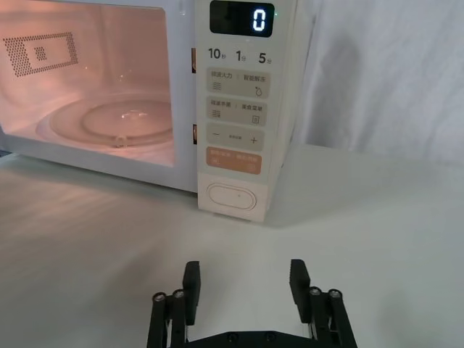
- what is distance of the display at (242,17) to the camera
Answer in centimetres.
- 22.5 centimetres from the camera.
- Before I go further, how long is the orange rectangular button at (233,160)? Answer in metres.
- close to 0.058 metres
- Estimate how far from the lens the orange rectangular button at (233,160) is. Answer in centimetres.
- Somewhere near 29.5 centimetres.
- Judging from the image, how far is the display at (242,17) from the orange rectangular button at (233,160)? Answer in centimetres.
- 13.0 centimetres or so.
